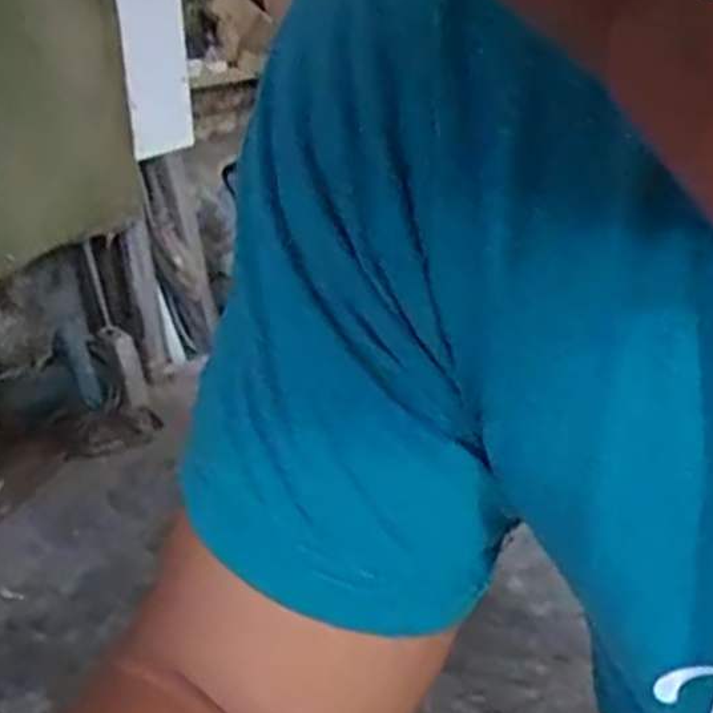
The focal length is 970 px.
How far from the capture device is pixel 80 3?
1241 millimetres

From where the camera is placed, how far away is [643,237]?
22.8 centimetres

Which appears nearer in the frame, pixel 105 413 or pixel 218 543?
pixel 218 543

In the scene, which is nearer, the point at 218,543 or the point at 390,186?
the point at 390,186

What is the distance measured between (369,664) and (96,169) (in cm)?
107.7

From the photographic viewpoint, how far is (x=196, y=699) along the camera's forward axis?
30.5cm

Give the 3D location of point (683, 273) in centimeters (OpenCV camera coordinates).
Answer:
(7.6, -1.9, 22.7)

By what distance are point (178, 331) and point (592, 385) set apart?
141.2 centimetres

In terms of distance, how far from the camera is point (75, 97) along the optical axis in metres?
1.22

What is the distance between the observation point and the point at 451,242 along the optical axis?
9.39 inches

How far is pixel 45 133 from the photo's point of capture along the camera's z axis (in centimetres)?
115.4

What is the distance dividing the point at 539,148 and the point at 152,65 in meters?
1.28

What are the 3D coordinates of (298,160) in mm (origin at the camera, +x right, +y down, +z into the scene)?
(-16, -53, 261)

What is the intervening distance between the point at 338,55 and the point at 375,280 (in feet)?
0.19

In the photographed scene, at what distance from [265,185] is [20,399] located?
3.784 ft

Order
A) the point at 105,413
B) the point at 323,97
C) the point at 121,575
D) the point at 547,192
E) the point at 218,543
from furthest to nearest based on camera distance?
the point at 105,413, the point at 121,575, the point at 218,543, the point at 323,97, the point at 547,192

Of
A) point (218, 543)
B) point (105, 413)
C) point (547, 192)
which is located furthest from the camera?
point (105, 413)

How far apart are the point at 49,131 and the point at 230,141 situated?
683 mm

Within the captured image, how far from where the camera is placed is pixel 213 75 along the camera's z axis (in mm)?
1563

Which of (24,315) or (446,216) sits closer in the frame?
(446,216)

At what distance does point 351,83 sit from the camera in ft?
0.82

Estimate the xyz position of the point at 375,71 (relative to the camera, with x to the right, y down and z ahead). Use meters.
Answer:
(0.005, -0.072, 0.245)

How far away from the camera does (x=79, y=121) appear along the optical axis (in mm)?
1236
